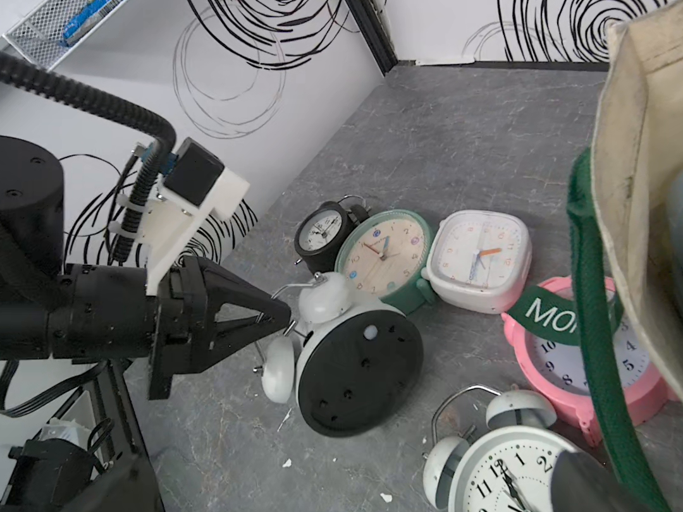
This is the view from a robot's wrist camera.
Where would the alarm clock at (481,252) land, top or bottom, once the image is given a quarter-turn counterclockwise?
top
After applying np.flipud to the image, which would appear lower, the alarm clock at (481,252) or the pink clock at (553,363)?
the alarm clock
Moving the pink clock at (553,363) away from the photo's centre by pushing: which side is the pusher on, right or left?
left
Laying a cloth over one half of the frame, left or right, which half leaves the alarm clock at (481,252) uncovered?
left
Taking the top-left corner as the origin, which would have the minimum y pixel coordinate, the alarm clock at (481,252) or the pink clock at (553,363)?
the alarm clock
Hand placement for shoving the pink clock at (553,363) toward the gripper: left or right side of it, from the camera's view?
right
